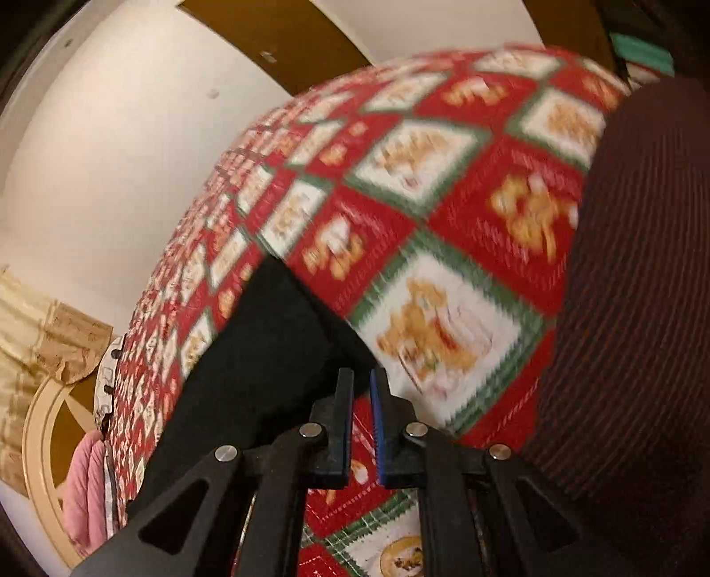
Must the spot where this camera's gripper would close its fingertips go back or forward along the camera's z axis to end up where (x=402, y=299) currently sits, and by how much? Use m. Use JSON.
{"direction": "forward", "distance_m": 0.034}

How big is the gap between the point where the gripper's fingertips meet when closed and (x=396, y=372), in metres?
0.027

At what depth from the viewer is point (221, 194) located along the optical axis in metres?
0.655

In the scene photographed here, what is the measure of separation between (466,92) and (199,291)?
48.2cm

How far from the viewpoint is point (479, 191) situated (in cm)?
15.6

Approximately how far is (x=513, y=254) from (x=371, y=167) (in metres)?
0.164

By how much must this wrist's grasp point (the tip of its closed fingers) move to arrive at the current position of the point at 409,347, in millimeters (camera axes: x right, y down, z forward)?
(27, -13, 19)

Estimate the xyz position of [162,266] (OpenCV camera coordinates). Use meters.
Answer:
(-0.942, -0.190, 1.060)

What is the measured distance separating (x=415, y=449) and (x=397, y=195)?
0.183 m

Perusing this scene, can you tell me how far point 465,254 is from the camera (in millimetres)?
148

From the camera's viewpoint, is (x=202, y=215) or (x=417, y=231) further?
(x=202, y=215)

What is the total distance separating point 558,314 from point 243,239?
38.1 centimetres

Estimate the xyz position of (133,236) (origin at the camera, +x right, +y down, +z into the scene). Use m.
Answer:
(-1.881, -0.579, 1.656)

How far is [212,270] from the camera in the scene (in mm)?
410

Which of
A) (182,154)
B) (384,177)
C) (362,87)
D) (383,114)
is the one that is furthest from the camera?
(182,154)

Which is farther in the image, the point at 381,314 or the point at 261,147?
the point at 261,147

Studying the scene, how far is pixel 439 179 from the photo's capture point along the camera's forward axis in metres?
0.180

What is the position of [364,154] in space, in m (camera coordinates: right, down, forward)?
(0.007, -0.156, 0.252)

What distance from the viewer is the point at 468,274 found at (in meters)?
0.142

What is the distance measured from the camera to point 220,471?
0.053 meters

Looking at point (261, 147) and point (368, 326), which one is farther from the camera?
point (261, 147)

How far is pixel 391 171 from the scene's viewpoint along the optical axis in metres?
0.214

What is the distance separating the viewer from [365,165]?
241mm

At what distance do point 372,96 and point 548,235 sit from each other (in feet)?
1.138

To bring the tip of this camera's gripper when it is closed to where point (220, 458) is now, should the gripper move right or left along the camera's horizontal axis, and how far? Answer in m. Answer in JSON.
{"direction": "left", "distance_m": 0.038}

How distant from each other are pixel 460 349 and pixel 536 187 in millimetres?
111

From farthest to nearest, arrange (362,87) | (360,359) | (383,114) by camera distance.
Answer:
1. (362,87)
2. (383,114)
3. (360,359)
